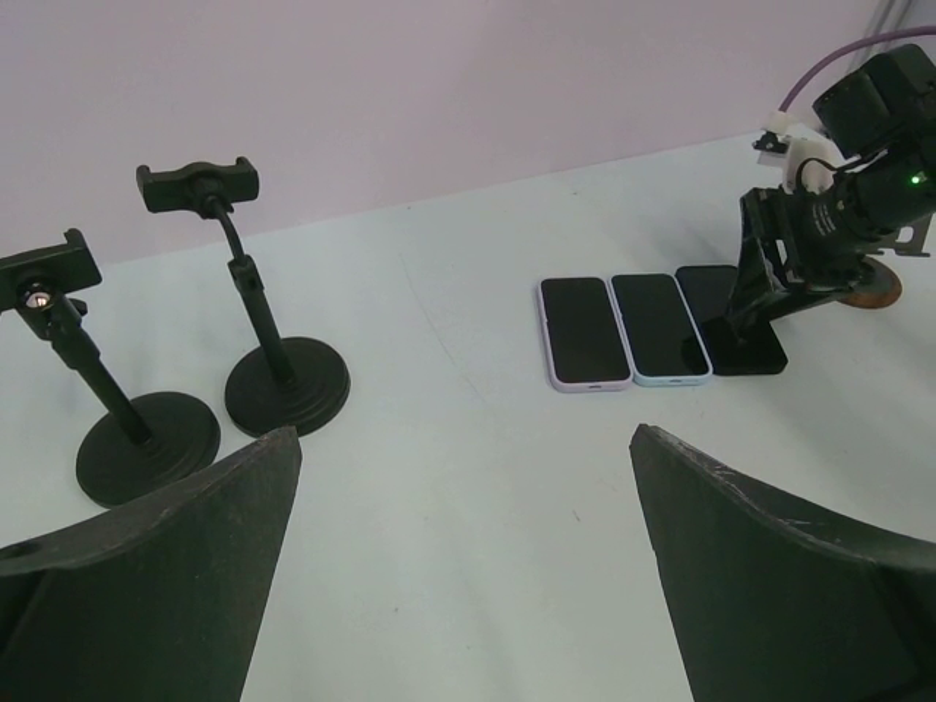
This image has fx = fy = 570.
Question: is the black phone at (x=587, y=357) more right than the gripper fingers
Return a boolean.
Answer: True

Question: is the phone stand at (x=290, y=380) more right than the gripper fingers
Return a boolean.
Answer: False

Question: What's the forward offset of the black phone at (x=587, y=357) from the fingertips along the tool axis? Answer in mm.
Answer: Roughly 263 millimeters ahead of the tips.

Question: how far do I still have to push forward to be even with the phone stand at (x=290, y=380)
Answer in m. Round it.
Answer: 0.23 meters in the pointing direction.

